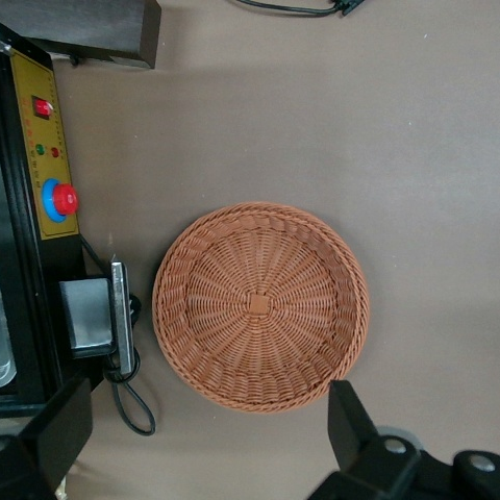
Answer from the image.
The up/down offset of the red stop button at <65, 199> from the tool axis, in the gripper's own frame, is 2.5 inches up.
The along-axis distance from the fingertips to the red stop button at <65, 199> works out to 14.9 inches.
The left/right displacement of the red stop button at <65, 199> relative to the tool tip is 8.6 inches to the left.
